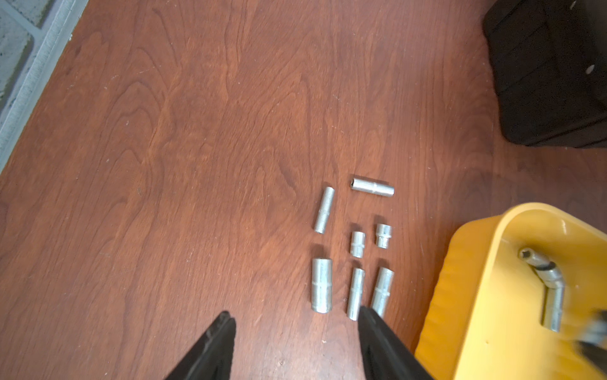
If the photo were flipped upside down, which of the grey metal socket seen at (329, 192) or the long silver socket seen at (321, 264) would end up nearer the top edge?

The long silver socket.

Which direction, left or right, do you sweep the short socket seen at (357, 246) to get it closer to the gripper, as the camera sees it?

Left.

